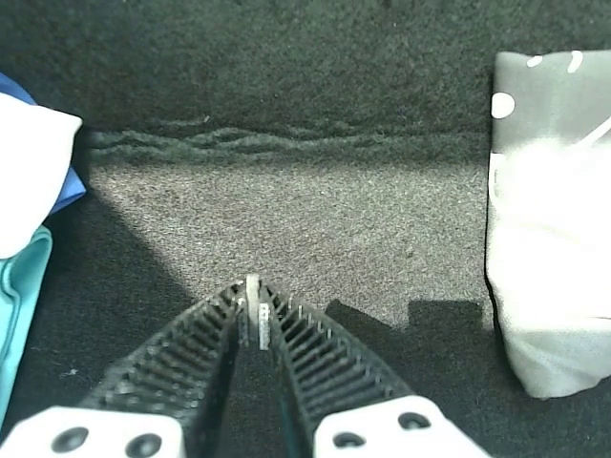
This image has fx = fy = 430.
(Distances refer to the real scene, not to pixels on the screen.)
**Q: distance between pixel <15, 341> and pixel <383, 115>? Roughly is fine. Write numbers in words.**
twenty centimetres

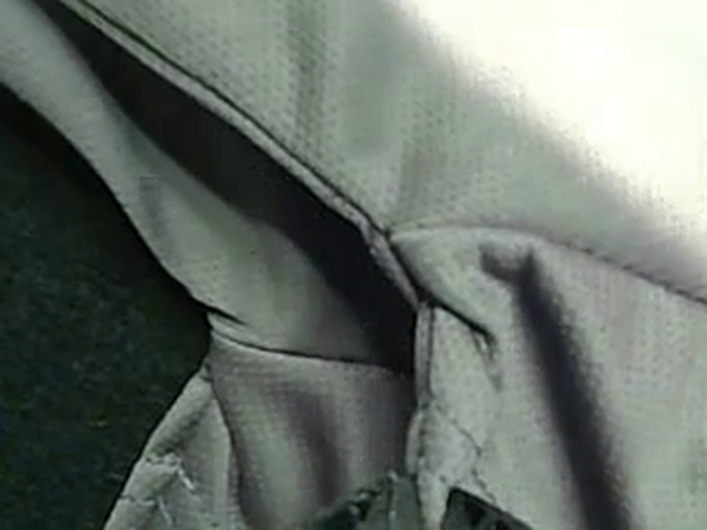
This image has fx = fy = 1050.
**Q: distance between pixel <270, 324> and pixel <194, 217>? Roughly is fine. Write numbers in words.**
two centimetres

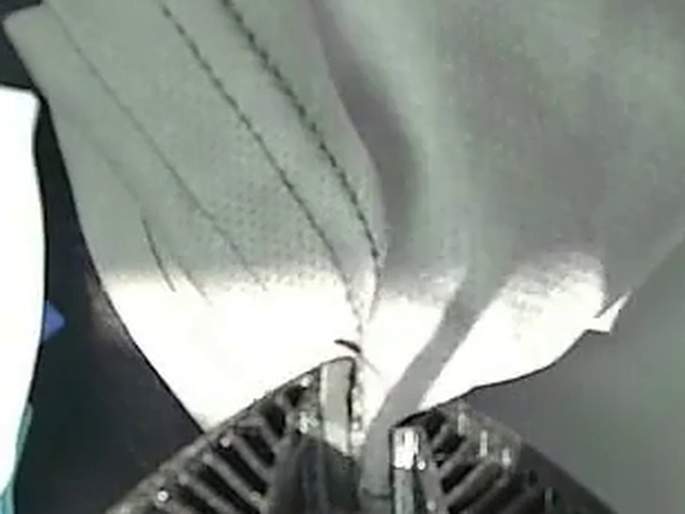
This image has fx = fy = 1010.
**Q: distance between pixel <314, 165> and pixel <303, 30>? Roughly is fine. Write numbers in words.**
two centimetres

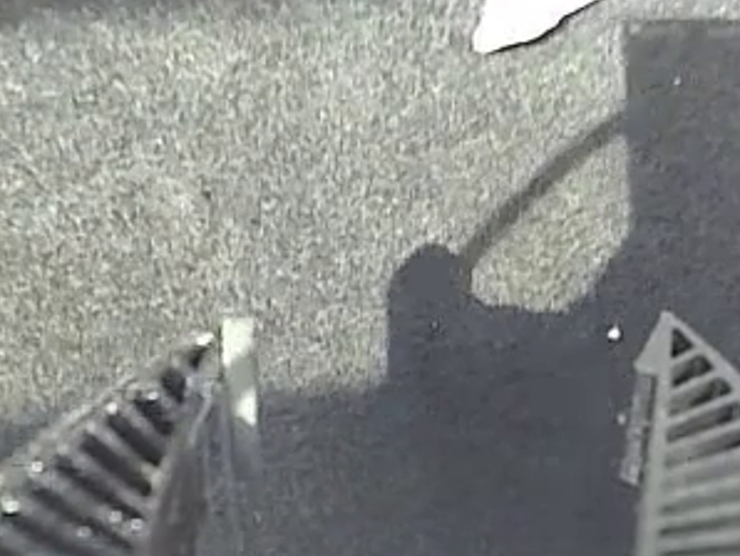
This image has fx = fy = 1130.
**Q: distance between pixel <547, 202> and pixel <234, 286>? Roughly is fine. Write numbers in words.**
six centimetres

